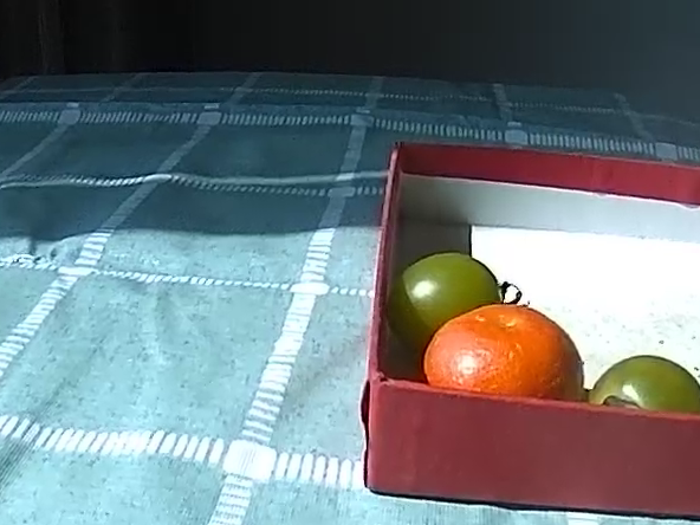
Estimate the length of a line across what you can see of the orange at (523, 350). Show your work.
Real size ≈ 4.0 cm
Edge pixels: (429, 345), (579, 354)
Size in the image = sqrt((579 - 429)^2 + (354 - 345)^2) = 150 px
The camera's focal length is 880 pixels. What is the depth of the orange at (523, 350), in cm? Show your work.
Depth = focal length * real size / size in the image = 880 * 4.0 / 150 = 23.5 cm
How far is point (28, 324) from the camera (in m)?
0.303
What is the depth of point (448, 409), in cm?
20.2
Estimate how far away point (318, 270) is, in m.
0.333
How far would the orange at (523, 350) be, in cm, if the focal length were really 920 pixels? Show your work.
Depth = focal length * real size / size in the image = 920 * 4.0 / 150 = 24.5 cm
